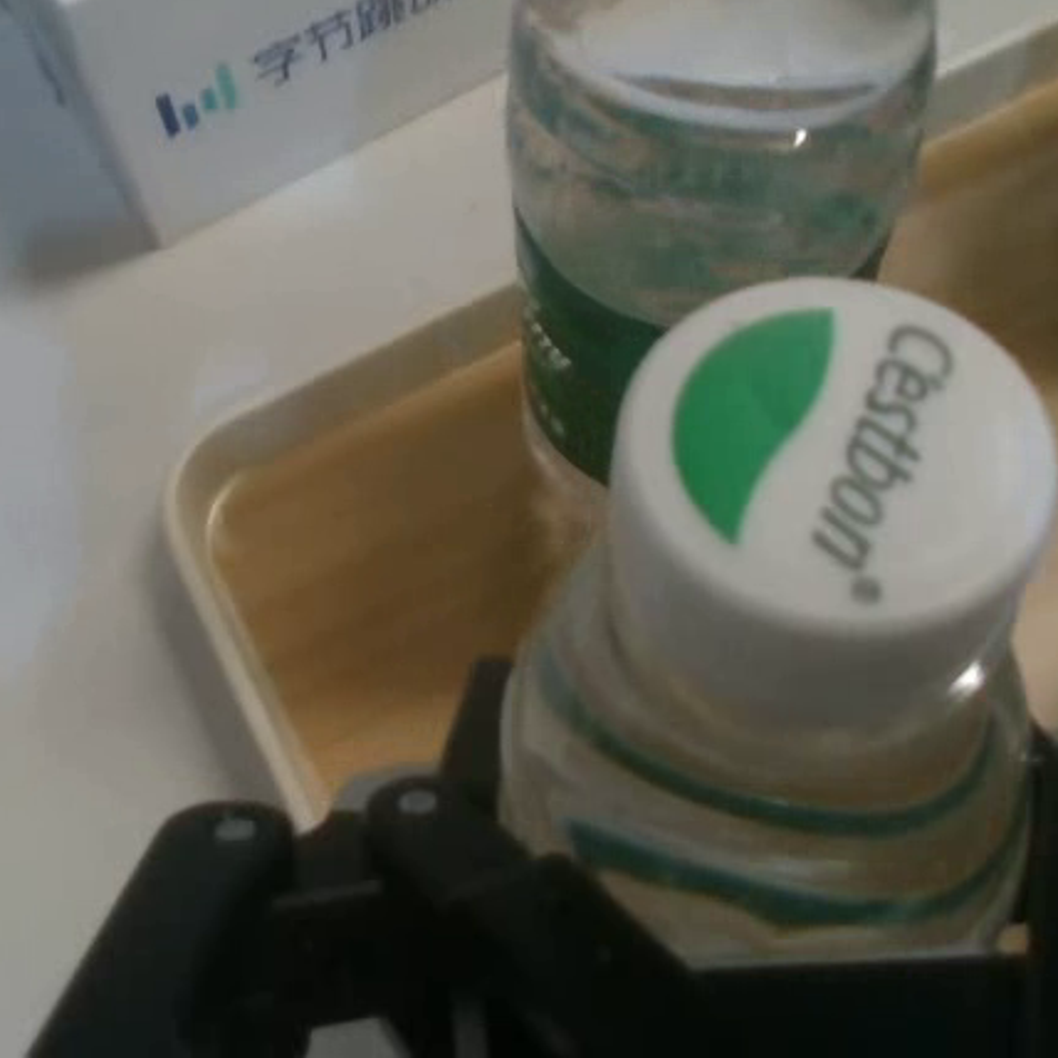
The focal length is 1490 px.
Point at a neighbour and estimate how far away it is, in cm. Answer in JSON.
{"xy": [718, 95], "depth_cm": 18.6}
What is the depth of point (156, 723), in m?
0.29
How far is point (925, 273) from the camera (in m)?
0.33
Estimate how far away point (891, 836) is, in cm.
13.0
